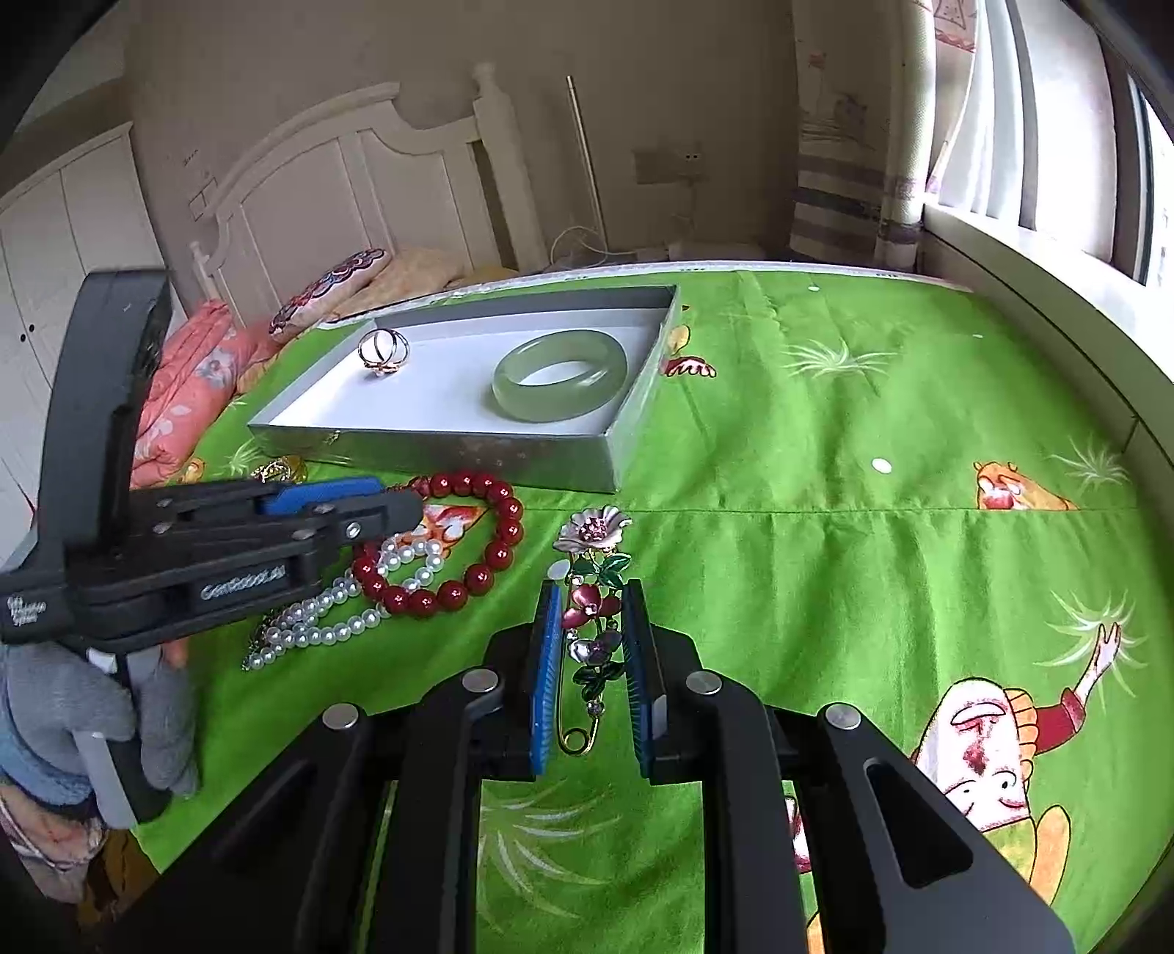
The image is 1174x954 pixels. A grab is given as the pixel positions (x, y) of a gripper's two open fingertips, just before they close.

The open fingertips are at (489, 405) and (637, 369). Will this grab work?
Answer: Yes

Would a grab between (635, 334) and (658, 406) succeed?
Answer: No

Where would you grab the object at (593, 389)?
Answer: [[486, 402], [635, 363]]

